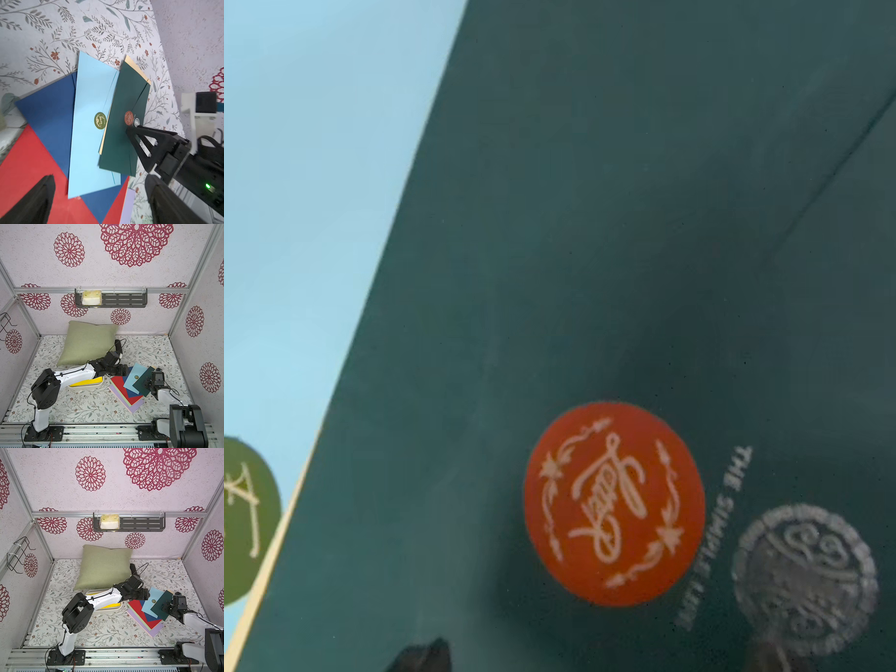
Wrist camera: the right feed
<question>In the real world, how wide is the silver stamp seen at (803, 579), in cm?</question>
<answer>about 2.1 cm</answer>
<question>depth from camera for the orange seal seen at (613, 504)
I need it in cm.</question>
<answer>about 11.0 cm</answer>
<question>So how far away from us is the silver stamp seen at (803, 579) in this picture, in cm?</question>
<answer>about 10.1 cm</answer>
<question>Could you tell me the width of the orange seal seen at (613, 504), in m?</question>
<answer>about 0.031 m</answer>
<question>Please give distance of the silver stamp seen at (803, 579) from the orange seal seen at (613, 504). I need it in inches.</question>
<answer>about 1.2 in</answer>
